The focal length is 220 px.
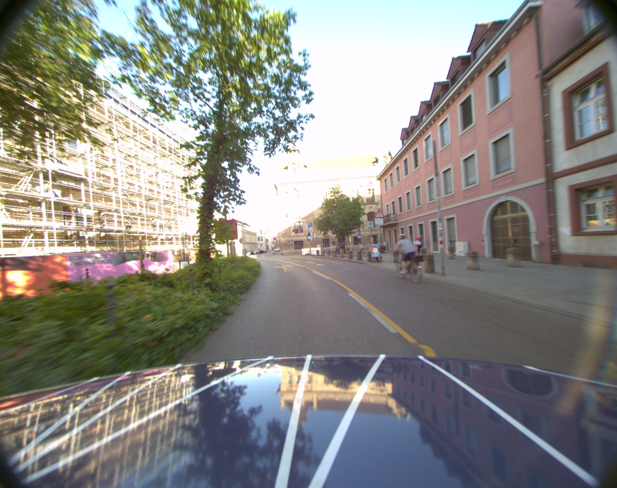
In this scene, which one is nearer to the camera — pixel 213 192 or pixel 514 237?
pixel 213 192

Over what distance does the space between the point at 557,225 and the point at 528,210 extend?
4.76ft

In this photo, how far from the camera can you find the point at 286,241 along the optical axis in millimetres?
45103

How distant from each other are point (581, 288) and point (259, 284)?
34.5 ft

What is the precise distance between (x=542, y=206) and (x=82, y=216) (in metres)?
32.3

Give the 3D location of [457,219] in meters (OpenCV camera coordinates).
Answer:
(10.41, -1.92, 15.31)

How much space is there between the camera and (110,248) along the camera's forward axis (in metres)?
21.3

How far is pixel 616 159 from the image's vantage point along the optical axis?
6960mm

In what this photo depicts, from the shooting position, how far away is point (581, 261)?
26.7ft

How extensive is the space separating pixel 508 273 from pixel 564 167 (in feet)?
15.3

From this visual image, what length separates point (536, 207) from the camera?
383 inches

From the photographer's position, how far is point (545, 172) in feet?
30.2

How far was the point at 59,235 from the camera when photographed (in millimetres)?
17398

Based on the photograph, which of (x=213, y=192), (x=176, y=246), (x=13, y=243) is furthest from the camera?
(x=176, y=246)

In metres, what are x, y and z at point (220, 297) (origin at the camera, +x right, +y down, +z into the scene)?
(-2.51, 1.42, 6.06)

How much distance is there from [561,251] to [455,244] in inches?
296

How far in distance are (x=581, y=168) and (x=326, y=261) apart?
15986 mm

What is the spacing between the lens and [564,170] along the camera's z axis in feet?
27.8

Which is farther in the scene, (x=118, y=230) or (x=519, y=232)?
(x=118, y=230)

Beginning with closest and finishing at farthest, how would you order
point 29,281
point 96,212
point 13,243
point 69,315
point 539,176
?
point 69,315 < point 539,176 < point 29,281 < point 13,243 < point 96,212

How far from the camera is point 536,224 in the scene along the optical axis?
9.73 meters

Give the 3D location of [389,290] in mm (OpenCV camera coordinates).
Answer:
(2732, 1513, 7436)
